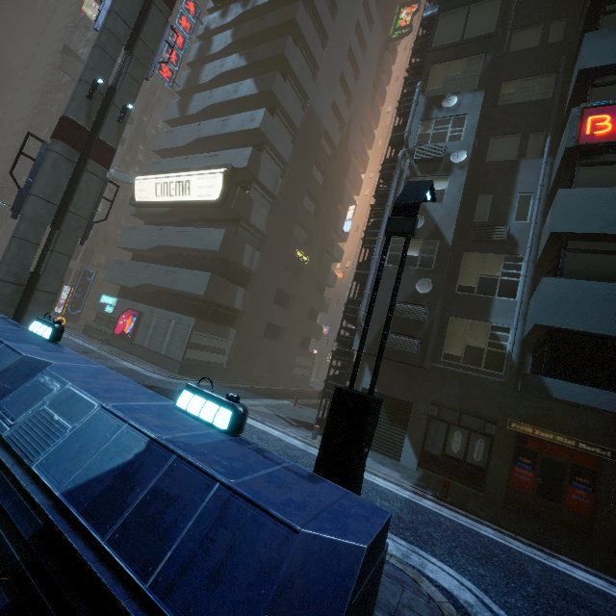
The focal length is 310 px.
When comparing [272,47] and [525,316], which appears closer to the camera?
[525,316]

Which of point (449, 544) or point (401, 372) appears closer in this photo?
point (449, 544)

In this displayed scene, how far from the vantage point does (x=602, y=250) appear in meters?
9.17

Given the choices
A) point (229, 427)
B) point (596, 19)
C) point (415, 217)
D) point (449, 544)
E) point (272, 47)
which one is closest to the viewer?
point (229, 427)

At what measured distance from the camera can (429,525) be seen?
26.1ft

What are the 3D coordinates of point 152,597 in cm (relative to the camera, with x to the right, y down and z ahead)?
(-120, 224, 238)

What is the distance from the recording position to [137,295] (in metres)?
24.7

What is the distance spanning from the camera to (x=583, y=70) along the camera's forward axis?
1049 cm

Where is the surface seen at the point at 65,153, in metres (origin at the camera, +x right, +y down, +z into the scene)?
(-10.19, -6.50, 12.96)

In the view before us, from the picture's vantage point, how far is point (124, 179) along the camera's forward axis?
32.7 m

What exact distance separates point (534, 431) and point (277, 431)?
946cm

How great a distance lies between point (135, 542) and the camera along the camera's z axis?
8.92ft

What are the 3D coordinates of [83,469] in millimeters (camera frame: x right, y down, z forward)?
(-2494, 1789, 3418)

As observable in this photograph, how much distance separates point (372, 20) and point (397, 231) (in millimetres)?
39783

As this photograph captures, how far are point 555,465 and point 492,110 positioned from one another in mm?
15375

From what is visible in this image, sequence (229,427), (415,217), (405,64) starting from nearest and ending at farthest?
(229,427) < (415,217) < (405,64)

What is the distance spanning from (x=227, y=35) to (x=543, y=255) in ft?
98.0

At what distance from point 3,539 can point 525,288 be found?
15.2 metres

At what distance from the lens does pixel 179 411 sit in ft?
15.6

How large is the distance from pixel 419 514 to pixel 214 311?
16435 millimetres

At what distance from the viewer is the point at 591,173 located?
9867 millimetres

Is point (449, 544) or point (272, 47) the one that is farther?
point (272, 47)

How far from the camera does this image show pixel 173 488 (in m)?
3.03
